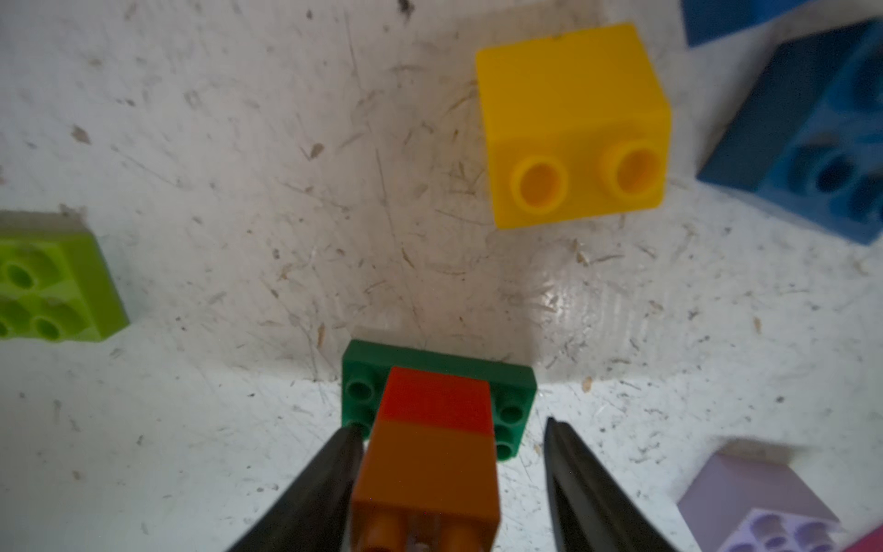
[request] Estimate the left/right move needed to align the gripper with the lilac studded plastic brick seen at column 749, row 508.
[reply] Right 10.2 centimetres
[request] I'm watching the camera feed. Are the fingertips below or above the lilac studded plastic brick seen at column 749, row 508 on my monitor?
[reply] Above
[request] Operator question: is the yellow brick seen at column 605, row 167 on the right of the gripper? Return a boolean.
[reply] True
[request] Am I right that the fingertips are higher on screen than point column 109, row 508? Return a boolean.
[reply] True
